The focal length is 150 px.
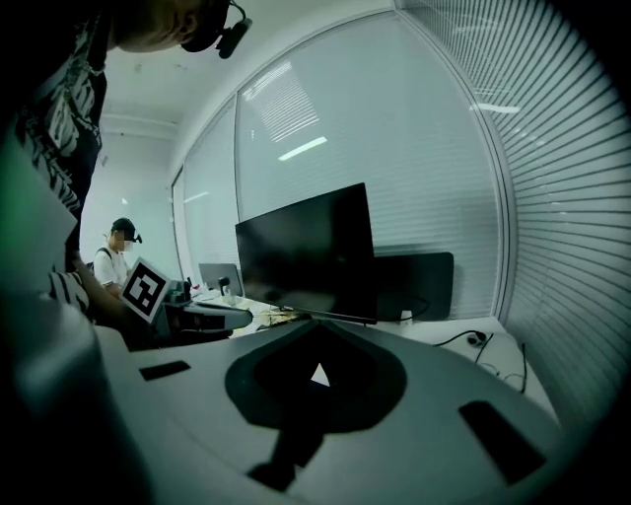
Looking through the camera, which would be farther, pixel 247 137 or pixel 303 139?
pixel 247 137

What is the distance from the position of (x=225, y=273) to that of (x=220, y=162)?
87.7 centimetres

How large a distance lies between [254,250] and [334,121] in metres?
0.648

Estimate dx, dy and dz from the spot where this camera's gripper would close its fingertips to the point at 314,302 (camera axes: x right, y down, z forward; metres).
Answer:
(-0.004, 0.120, 0.348)

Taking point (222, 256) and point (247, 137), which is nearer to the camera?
point (247, 137)

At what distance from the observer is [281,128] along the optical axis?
0.650 metres

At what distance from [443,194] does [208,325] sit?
67.0 centimetres

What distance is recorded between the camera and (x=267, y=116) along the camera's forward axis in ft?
2.241

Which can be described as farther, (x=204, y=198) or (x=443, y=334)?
(x=204, y=198)

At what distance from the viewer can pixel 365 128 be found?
0.469 metres

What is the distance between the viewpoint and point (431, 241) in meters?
0.431

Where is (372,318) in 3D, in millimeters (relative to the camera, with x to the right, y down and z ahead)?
(144, 185, 358)

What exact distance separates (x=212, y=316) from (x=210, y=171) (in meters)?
1.413

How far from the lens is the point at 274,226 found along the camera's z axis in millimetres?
518

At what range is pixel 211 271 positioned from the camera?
1.152m

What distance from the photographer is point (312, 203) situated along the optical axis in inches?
16.68

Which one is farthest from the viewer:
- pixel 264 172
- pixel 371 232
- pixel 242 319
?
pixel 264 172

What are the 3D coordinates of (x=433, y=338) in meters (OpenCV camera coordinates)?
(0.359, 0.282, 0.348)

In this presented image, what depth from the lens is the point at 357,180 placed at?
524 millimetres

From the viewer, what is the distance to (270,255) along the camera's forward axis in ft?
1.781

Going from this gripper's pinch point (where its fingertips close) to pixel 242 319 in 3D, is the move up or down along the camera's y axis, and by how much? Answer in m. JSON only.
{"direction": "down", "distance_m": 0.054}

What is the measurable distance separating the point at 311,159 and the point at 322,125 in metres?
0.165

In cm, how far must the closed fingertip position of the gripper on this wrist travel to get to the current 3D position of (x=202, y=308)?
17.4

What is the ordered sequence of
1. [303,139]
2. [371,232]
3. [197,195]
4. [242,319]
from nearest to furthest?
[242,319] → [371,232] → [303,139] → [197,195]

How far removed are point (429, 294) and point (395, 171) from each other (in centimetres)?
43.4

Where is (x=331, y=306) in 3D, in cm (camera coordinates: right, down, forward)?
(4.2, 17.3, 42.2)

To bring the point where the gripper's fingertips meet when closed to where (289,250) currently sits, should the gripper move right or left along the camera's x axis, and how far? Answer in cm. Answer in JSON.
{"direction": "left", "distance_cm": 8.7}
